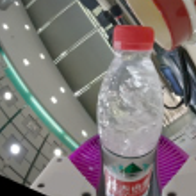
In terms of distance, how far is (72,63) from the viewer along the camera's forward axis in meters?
4.96

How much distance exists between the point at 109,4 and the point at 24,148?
2404 millimetres

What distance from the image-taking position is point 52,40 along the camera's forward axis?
15.992ft

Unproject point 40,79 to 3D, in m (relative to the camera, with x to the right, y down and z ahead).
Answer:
(-1.513, -0.427, 3.813)

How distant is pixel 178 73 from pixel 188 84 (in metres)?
0.04

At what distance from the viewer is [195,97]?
0.38 meters

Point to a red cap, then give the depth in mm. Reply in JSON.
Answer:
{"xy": [134, 38], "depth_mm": 91}

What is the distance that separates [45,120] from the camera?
10.698 ft

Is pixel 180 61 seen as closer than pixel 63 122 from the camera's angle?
Yes

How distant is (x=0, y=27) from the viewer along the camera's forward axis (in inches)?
119.63

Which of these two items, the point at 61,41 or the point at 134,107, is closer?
the point at 134,107

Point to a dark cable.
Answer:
[189,75]

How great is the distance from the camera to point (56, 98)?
13.236ft

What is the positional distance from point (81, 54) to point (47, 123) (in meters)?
2.58

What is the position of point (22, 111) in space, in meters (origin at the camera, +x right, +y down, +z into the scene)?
(-1.478, 0.303, 2.747)

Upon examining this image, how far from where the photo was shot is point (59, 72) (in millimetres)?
5066

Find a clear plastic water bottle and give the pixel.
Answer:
[132,116]

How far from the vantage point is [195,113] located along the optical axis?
4.14 m

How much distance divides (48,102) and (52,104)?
0.13 metres

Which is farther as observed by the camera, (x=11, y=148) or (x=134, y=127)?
(x=11, y=148)
